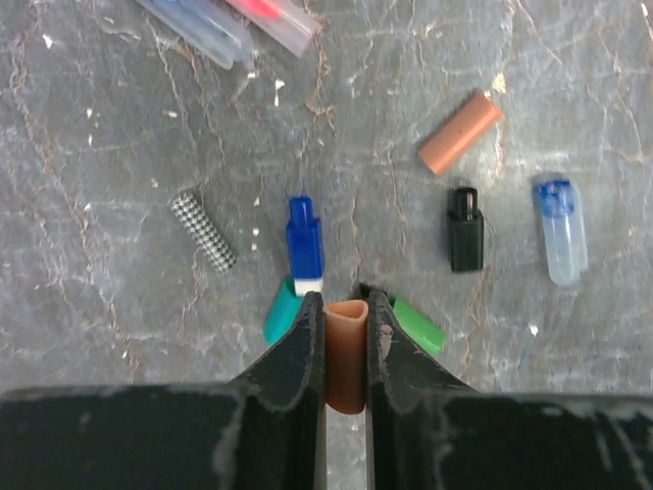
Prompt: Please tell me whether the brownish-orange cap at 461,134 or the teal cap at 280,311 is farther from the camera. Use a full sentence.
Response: Of the brownish-orange cap at 461,134 and the teal cap at 280,311, the one sitting further away is the teal cap.

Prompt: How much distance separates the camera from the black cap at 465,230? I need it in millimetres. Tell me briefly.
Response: The black cap at 465,230 sits 166 mm from the camera.

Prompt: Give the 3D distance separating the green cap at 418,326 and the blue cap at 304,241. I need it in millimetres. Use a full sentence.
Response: Between the green cap at 418,326 and the blue cap at 304,241, the distance is 63 mm.

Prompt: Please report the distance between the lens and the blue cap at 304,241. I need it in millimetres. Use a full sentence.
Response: The depth at the blue cap at 304,241 is 176 mm.

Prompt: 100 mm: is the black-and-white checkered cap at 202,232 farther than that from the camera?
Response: yes

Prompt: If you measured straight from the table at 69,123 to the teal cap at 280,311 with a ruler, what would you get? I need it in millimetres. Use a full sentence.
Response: The direct distance between the table at 69,123 and the teal cap at 280,311 works out to 112 mm.

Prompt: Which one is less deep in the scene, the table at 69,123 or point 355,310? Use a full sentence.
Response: In the comparison between the table at 69,123 and point 355,310, the closer to the camera is point 355,310.

